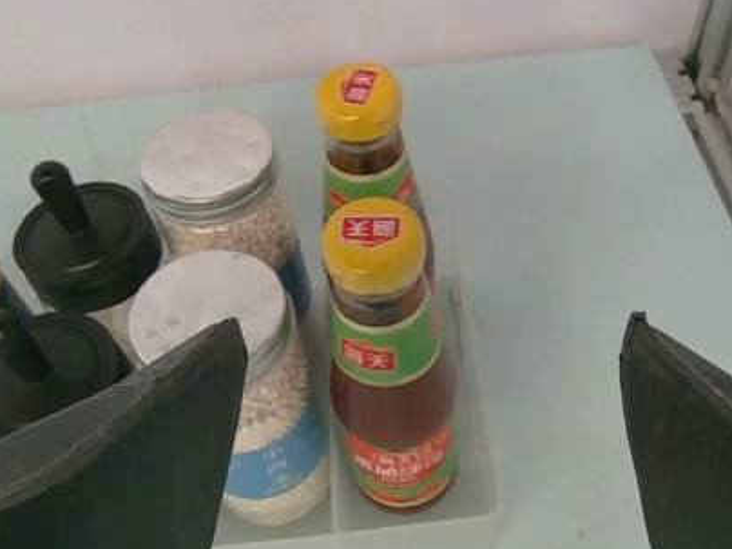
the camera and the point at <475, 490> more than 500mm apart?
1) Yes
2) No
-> 2) No
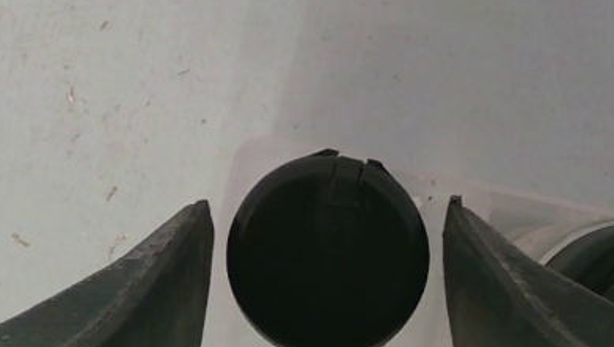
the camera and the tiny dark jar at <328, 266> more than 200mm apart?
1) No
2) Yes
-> 1) No
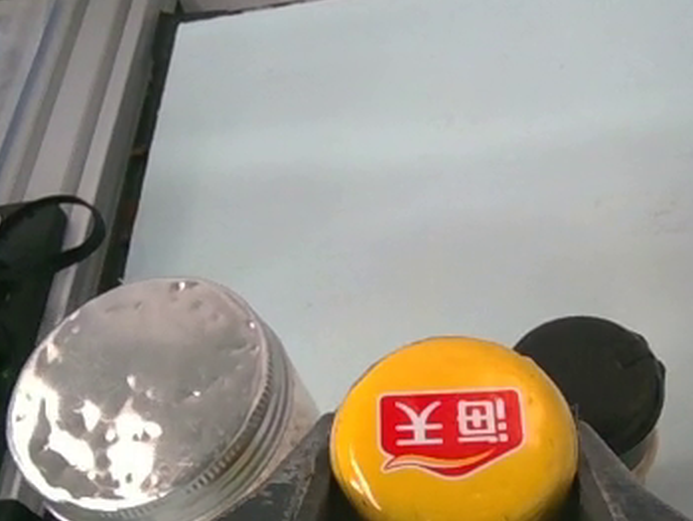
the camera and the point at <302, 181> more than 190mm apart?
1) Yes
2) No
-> 1) Yes
